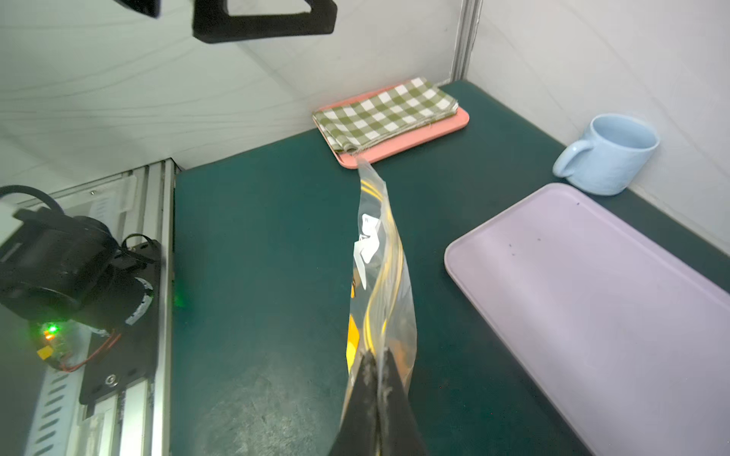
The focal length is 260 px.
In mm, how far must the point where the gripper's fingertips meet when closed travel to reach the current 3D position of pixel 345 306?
255

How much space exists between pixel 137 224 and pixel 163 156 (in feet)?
0.532

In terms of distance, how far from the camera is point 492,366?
294 mm

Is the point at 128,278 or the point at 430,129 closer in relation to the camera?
the point at 128,278

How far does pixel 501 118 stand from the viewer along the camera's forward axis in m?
0.602

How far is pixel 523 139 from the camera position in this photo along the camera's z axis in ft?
1.807

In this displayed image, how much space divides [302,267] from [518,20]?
0.641 meters

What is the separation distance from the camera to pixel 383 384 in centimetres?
7.5

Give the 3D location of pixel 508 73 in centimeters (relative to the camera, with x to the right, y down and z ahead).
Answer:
(31.5, -32.7, 60.0)

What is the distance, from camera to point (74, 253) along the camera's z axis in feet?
0.791

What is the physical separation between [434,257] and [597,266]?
0.228 meters

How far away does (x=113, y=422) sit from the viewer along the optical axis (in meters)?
0.274

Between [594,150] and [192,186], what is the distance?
2.317 feet

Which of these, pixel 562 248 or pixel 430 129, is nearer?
pixel 562 248

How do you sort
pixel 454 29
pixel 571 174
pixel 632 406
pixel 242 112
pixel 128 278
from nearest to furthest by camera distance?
pixel 632 406 → pixel 128 278 → pixel 571 174 → pixel 242 112 → pixel 454 29

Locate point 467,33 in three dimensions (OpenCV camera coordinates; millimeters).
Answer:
(239, -455, 659)

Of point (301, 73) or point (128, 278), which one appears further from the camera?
point (301, 73)

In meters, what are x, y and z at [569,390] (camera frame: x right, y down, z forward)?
(0.210, 0.169, 0.275)

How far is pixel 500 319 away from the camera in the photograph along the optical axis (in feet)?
1.058

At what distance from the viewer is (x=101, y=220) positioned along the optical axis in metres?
0.442

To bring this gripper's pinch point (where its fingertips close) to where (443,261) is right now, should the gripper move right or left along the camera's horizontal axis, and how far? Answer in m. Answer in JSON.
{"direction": "right", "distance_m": 0.102}

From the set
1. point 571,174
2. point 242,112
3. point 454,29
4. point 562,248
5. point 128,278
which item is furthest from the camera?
point 454,29

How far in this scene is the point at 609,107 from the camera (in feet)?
1.462

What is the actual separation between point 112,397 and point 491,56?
880 millimetres

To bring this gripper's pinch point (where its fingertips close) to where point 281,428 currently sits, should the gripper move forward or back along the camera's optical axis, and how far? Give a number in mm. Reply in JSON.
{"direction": "forward", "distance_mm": 171}

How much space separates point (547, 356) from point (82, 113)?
2.543ft

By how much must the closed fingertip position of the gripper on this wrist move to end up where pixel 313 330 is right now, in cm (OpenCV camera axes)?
(-7.7, 7.6, 22.9)
